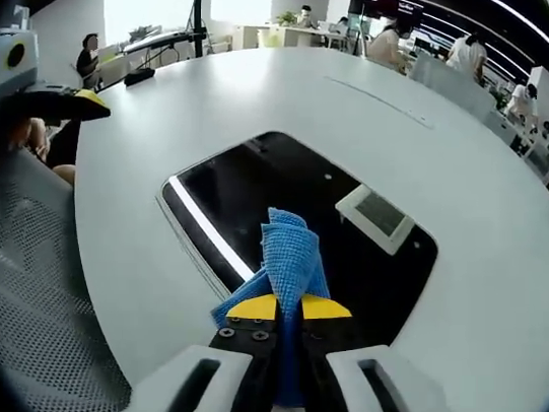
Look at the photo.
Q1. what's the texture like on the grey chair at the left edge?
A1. mesh with small holes

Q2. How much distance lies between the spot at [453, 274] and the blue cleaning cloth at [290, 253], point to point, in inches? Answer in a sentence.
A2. Between the spot at [453, 274] and the blue cleaning cloth at [290, 253], the distance is 6.5 inches.

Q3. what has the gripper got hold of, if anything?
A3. it's holding a bunched-up blue cloth.

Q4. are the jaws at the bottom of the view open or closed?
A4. they look closed, with the yellow tips pinched together.

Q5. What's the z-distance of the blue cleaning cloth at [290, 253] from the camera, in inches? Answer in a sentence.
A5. The distance between the lens and the blue cleaning cloth at [290, 253] is 4.3 inches.

